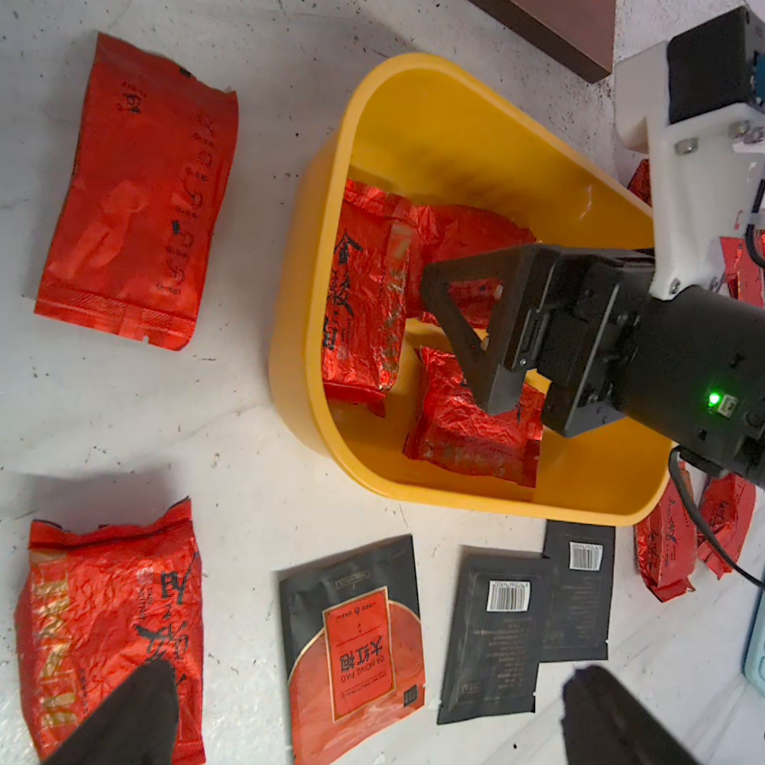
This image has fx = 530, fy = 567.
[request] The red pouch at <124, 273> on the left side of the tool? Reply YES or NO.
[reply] YES
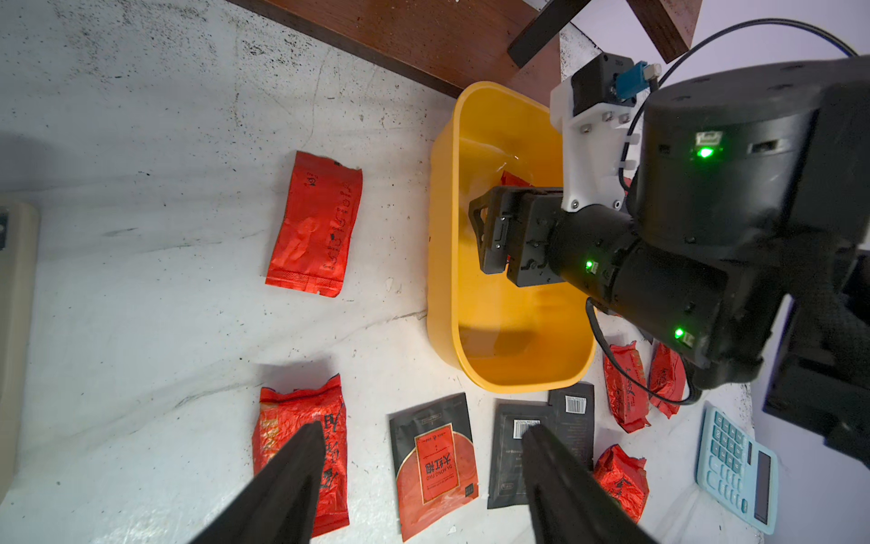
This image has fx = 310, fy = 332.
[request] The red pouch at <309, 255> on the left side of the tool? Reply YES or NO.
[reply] YES
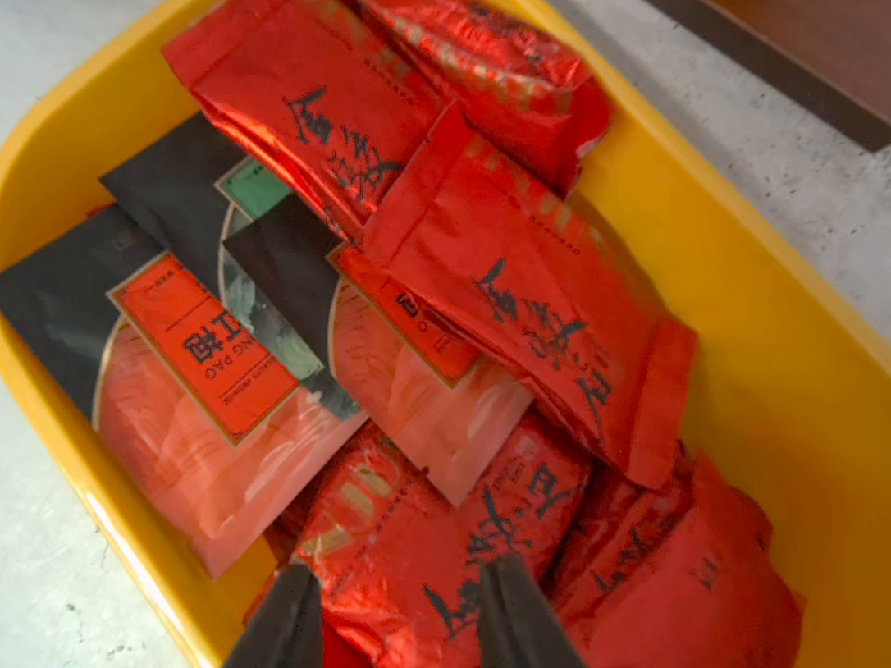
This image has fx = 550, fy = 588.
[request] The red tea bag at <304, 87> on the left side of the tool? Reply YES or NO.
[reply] YES
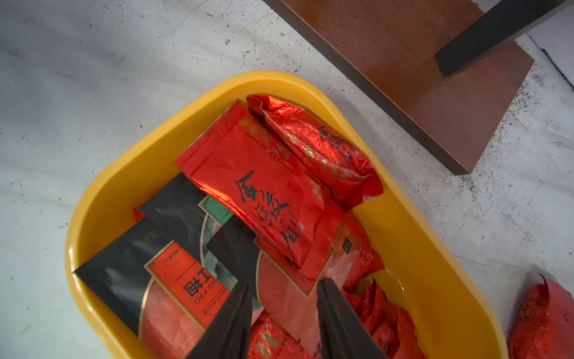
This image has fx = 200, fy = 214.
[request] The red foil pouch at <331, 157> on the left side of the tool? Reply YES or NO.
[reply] NO
